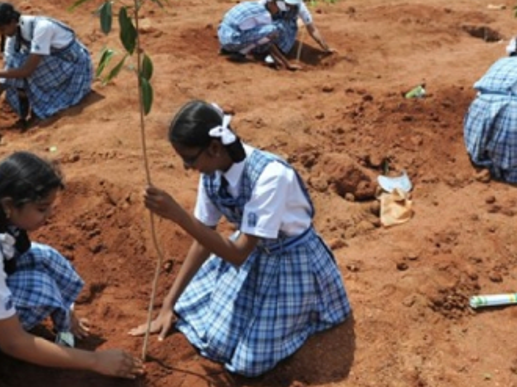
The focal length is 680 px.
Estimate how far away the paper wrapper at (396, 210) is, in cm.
386.5
